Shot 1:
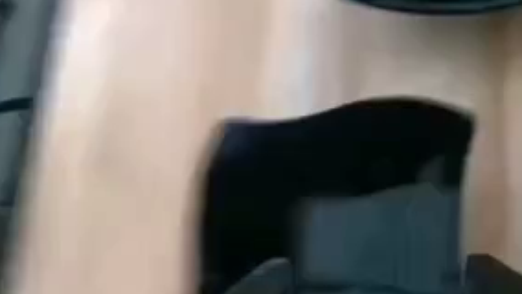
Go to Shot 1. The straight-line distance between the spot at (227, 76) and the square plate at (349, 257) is 12 centimeters.
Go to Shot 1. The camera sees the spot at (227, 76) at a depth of 25 centimeters.
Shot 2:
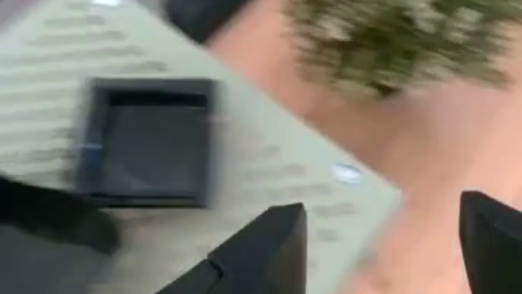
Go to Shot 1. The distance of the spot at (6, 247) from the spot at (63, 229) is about 3 centimeters.
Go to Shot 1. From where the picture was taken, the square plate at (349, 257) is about 15 centimeters away.
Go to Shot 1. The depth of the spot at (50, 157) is 30 centimeters.
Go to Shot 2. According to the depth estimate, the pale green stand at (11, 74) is 28 centimeters from the camera.
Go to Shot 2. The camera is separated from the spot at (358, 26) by 27 centimeters.
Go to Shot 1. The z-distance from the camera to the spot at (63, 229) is 28 centimeters.
